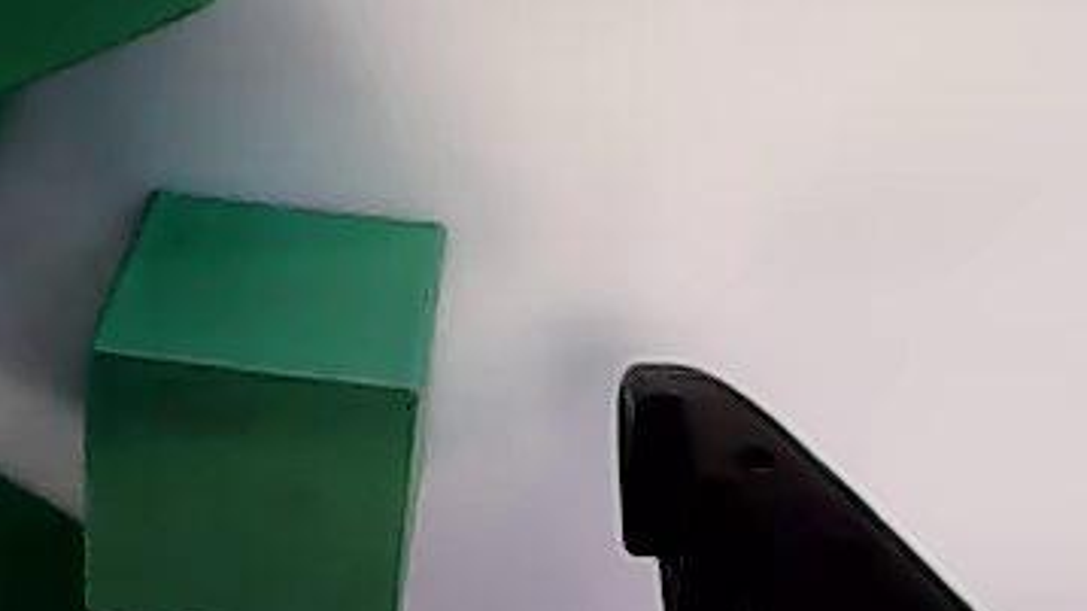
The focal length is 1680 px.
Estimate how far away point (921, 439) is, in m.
0.126
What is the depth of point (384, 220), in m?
0.119
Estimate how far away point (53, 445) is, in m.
0.129
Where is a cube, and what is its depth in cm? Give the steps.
Location: (259, 375)
Edges: (89, 400), (421, 438)
Size in pixels = √((421 − 89)² + (438 − 400)²) = 334 px
True size ≈ 2.1 cm
Distance from the camera = focal length × true size / size in pixels = 1680 × 2.1 / 334 = 10.6 cm
